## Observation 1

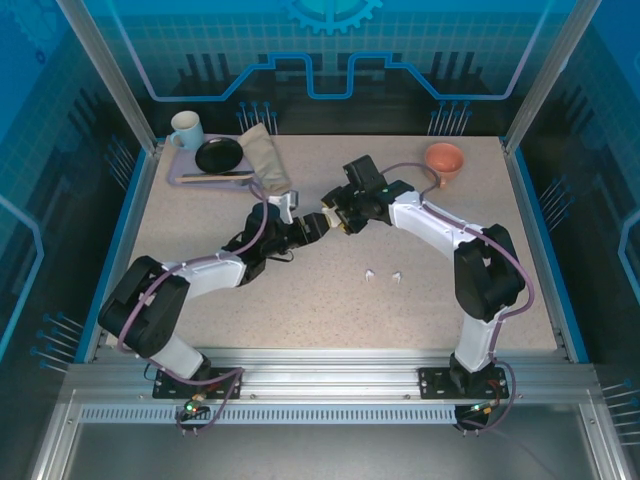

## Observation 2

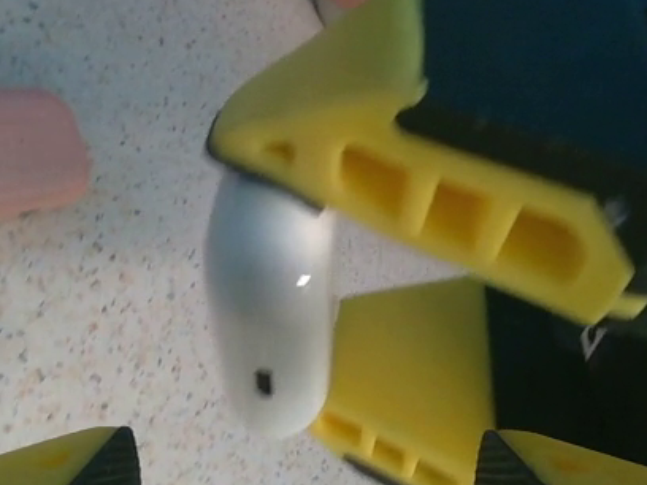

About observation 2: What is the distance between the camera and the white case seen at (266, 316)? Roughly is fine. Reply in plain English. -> Its depth is about 95 mm.
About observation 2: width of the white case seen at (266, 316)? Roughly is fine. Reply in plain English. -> roughly 20 mm
